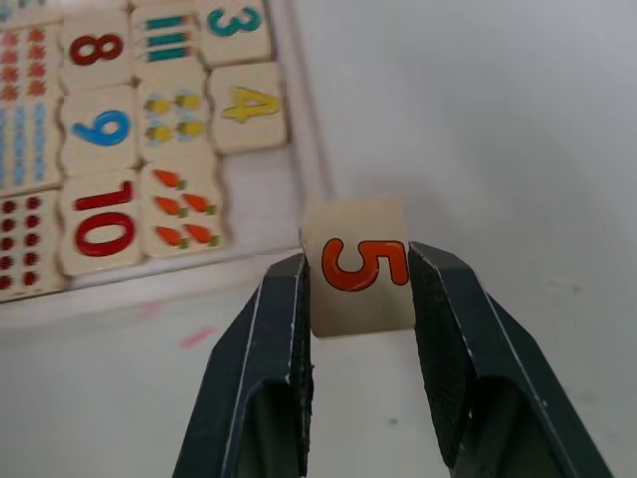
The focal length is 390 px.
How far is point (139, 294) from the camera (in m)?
0.13
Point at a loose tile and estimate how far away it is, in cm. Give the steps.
Pixel: (358, 263)
Opposite edges: (352, 198), (365, 333)
Apparent size = sqrt((365 - 352)^2 + (333 - 198)^2) = 136 px
Real size ≈ 3.5 cm
Depth = focal length * real size / apparent size = 390 * 3.5 / 136 = 10.0 cm
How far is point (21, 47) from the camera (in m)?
0.15
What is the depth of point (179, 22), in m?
0.16
